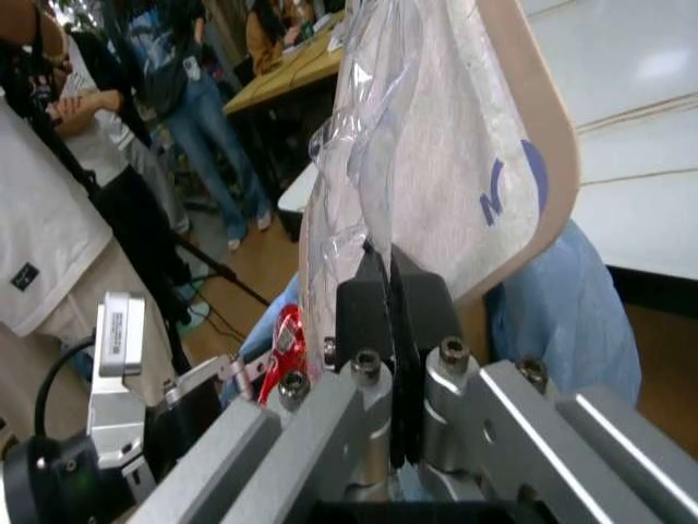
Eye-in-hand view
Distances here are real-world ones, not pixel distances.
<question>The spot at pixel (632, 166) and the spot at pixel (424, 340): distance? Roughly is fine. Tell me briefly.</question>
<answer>Somewhere around 333 mm.</answer>
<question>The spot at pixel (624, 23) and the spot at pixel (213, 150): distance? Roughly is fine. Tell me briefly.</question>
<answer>Somewhere around 2228 mm.</answer>
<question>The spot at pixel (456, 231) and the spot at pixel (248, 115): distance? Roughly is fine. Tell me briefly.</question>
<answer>Somewhere around 1844 mm.</answer>
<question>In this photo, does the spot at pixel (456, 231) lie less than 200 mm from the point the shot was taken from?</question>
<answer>yes</answer>
